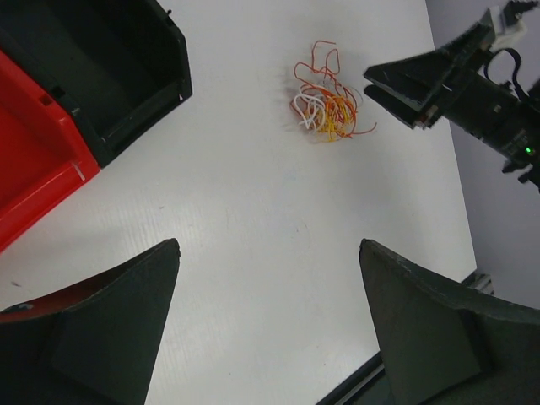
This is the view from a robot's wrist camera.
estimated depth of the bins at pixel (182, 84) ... 314mm
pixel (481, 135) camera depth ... 372mm
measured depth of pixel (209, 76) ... 381mm
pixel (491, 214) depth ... 764mm
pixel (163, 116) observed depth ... 315mm
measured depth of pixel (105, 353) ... 85mm
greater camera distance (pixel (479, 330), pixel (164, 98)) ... pixel (164, 98)
